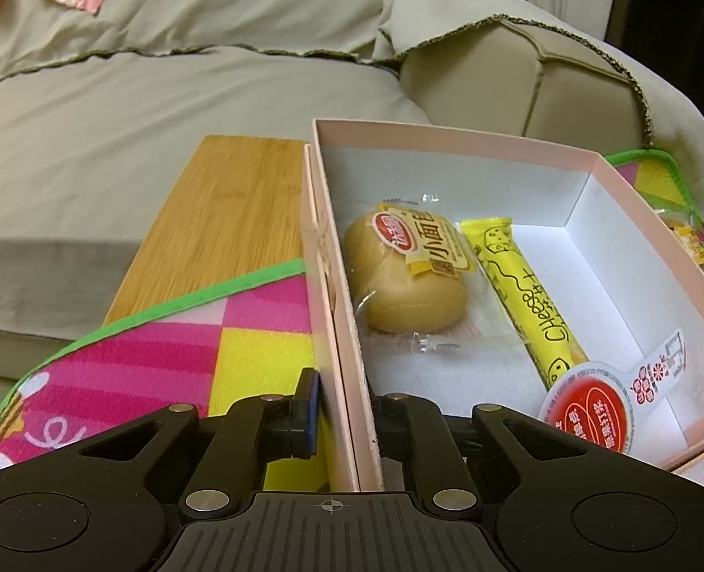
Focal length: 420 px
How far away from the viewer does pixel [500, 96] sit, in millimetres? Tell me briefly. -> Somewhere near 377 millimetres.
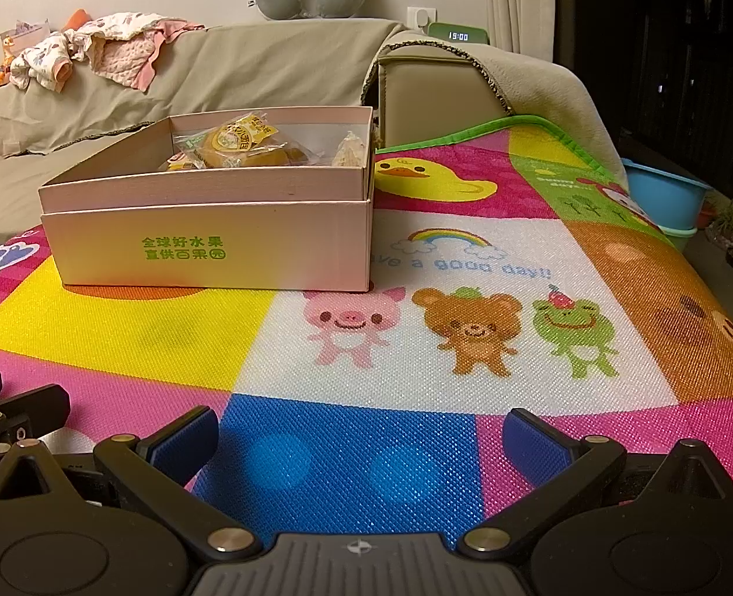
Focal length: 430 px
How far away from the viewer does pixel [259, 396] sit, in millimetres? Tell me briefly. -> Somewhere near 169 millimetres.
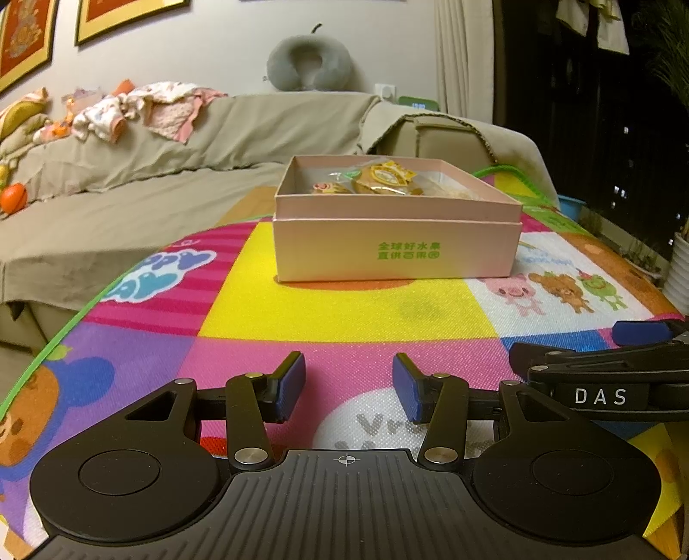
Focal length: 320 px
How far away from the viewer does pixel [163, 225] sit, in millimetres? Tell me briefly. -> Somewhere near 599 millimetres.
